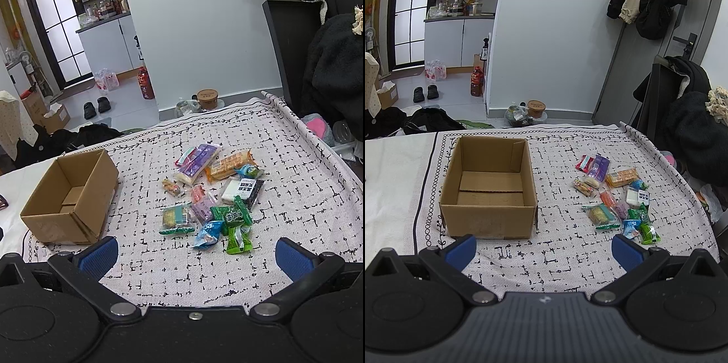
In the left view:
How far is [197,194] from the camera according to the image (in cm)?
46.9

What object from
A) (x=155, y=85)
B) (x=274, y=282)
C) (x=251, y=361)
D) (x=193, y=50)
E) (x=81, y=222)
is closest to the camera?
(x=251, y=361)

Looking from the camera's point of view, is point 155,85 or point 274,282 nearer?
point 274,282

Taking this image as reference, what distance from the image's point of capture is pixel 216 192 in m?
0.491

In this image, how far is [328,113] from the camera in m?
0.494

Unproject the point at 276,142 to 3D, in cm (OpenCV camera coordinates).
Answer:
(21.6, -8.8, 52.6)

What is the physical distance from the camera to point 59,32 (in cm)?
249.3

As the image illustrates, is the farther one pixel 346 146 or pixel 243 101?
pixel 243 101

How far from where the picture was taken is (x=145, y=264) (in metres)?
0.395

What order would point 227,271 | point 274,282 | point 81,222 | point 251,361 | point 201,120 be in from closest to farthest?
point 251,361 → point 274,282 → point 227,271 → point 81,222 → point 201,120

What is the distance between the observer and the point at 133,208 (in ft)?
1.683

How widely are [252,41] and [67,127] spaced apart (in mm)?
1702

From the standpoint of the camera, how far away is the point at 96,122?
192.8 cm

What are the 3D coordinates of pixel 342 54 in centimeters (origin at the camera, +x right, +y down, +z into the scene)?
(33.6, -27.1, 38.4)

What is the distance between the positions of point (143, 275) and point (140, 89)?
2119 millimetres

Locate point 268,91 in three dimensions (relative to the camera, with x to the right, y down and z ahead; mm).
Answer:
(612, -636, 1577)

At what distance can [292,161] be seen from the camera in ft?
1.547

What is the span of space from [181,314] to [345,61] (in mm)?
551

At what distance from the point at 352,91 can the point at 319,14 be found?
0.287 m

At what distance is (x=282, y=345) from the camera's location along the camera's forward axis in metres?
0.042

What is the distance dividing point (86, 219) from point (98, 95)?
2.364 metres

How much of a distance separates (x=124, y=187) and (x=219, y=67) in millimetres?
1241

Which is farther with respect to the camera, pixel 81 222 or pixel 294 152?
pixel 294 152
